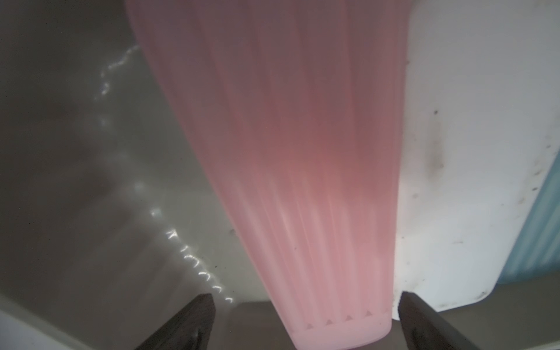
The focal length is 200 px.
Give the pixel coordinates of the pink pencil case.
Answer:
(287, 151)

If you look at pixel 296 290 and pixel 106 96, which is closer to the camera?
pixel 106 96

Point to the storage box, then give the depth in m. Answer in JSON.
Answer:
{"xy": [75, 151], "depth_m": 0.089}

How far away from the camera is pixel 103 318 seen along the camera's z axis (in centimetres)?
9.8

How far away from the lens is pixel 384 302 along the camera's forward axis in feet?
0.455

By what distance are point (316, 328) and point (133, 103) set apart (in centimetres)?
17.7

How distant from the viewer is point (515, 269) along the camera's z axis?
0.167 meters

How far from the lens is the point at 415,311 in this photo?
0.074 meters

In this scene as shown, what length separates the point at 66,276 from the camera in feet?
0.283

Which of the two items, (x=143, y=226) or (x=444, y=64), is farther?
(x=143, y=226)

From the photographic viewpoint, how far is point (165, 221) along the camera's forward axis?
0.133 metres

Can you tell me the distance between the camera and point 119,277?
107 mm

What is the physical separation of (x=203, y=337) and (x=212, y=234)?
0.068 m

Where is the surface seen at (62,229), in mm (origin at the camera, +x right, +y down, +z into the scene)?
(-98, 21, 86)

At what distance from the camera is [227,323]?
17.5 cm

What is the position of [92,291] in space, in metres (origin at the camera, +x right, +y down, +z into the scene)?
(-0.094, 0.052, 0.095)

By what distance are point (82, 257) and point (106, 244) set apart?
0.011 metres

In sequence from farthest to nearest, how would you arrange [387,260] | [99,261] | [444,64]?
[387,260], [99,261], [444,64]

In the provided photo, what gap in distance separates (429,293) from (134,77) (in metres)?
0.234
